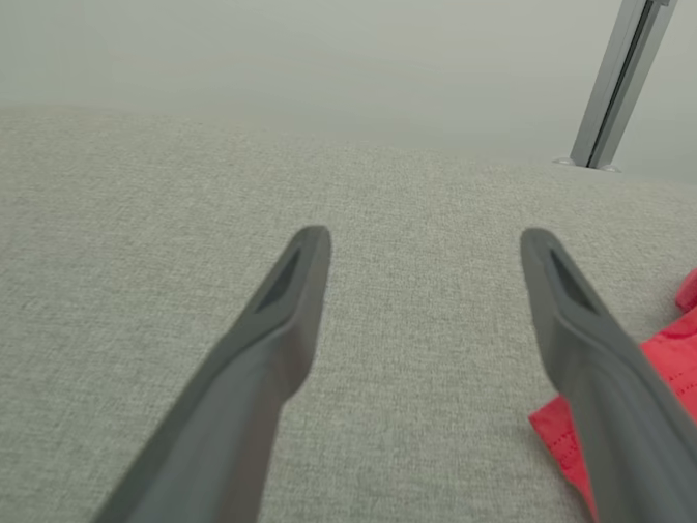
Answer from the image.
Q1. what is the distance from camera to the surface at (195,61) minus the distance to the surface at (52,412)
Answer in a sentence.
A1. Seen from the camera, the surface at (195,61) lies further off than the surface at (52,412) by about 529 millimetres.

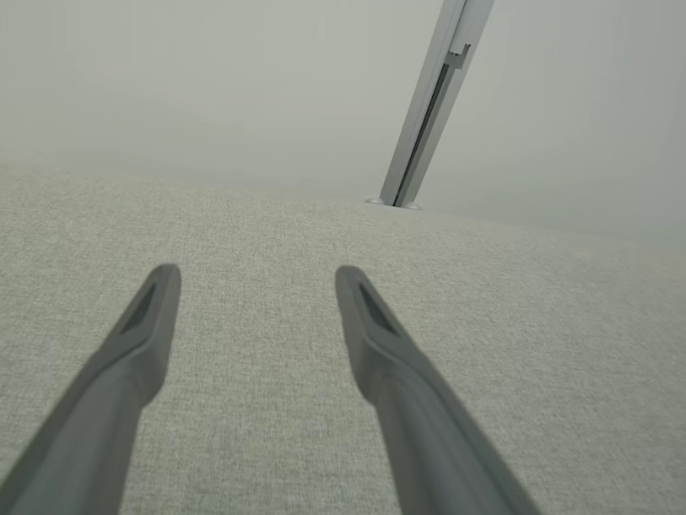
Q2. what is the distance from camera to the surface at (523,62) minus the distance to the surface at (241,462)
Answer in a sentence.
A2. Seen from the camera, the surface at (523,62) lies further off than the surface at (241,462) by about 500 millimetres.

